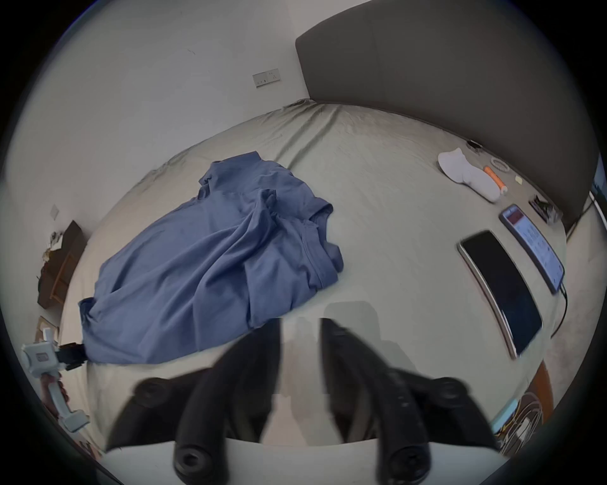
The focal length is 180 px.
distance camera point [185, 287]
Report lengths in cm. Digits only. 17.8
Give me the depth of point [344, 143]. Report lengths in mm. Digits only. 383
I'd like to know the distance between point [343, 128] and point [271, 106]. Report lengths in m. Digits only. 0.866
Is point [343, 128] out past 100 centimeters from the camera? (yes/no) No.
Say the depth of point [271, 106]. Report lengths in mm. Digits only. 994
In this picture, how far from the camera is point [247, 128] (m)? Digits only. 0.780
